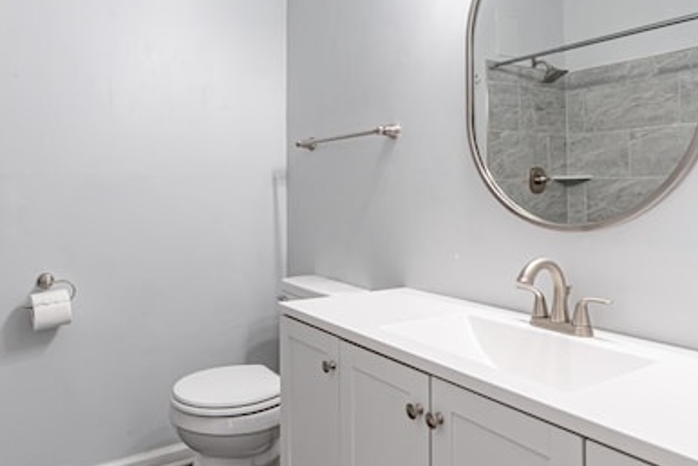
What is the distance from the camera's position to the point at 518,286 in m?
1.30

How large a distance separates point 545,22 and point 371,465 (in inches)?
47.1

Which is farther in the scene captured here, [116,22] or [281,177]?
[281,177]

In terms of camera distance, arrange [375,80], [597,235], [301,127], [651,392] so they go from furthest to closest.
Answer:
[301,127], [375,80], [597,235], [651,392]

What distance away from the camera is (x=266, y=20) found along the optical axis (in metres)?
2.43

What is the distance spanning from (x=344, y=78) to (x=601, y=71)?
1.07 m

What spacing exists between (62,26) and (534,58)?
175cm

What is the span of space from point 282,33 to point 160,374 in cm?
167

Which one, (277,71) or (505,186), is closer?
(505,186)

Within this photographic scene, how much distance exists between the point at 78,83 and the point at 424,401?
1.79m

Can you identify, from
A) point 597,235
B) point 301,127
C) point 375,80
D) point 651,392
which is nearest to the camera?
point 651,392

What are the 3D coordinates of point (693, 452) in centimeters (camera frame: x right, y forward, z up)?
(43, 70, -27)

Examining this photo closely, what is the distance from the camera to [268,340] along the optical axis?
2550 millimetres

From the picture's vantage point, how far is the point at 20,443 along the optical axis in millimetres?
1991

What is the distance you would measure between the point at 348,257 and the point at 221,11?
4.15ft

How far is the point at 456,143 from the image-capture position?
64.1 inches

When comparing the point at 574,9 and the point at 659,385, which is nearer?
the point at 659,385

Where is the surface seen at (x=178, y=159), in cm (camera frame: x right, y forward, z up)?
(-75, 225, 33)

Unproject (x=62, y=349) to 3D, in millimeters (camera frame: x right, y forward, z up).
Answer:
(-1122, 2043, -450)

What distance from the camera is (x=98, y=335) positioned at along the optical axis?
211 centimetres

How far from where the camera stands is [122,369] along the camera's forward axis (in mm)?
2175

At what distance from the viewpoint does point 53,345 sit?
6.64ft

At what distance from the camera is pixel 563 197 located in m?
1.35
